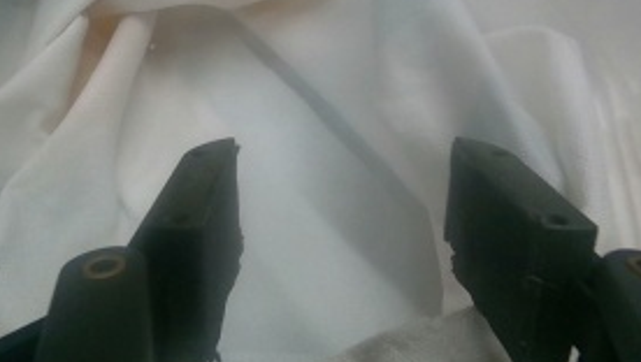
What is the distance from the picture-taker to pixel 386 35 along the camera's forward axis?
16.4 cm

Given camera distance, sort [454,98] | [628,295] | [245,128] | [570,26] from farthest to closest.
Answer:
[245,128], [570,26], [454,98], [628,295]

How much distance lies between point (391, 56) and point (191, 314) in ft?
0.37

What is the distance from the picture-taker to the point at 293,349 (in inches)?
6.95

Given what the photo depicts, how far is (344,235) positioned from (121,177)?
93mm

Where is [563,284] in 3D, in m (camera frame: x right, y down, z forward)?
(0.035, 0.015, 0.075)

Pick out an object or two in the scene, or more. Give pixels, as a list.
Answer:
- crumpled cream cloth tote bag (319, 68)

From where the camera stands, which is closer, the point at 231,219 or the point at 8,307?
the point at 231,219

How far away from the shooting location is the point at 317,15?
230 mm

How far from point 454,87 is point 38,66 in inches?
5.96

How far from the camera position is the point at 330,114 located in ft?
0.76

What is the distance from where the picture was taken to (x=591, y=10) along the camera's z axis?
0.556 feet

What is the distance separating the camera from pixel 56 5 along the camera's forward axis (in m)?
0.20

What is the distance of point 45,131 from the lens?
7.49 inches

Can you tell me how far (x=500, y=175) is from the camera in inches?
3.41

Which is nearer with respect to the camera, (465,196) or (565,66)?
(465,196)

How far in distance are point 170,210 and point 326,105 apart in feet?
0.53

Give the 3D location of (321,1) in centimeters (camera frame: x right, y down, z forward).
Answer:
(0.0, -8.3, 22.7)
